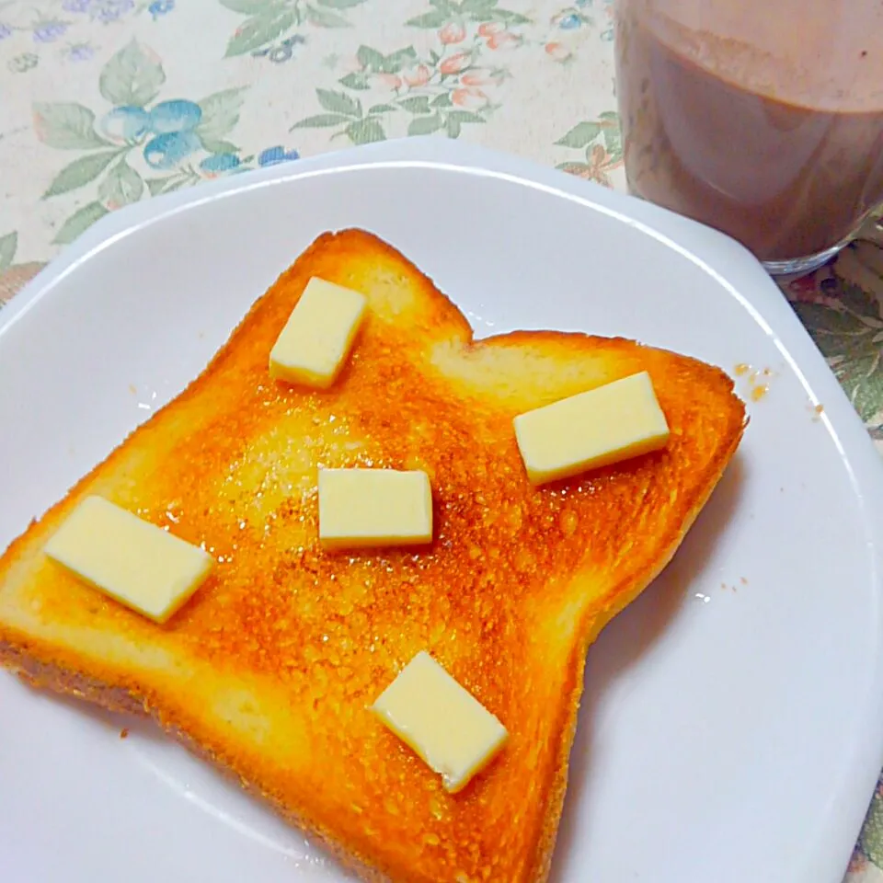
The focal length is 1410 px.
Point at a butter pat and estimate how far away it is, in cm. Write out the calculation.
Pixel: (130, 557)
Edges: (60, 528), (196, 589)
Apparent size = √((196 − 60)² + (589 − 528)²) = 149 px
Real size ≈ 2.5 cm
Depth = focal length × real size / apparent size = 1410 × 2.5 / 149 = 23.7 cm
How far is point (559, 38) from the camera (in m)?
0.332
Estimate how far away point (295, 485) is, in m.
0.248
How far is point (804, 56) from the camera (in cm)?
23.8
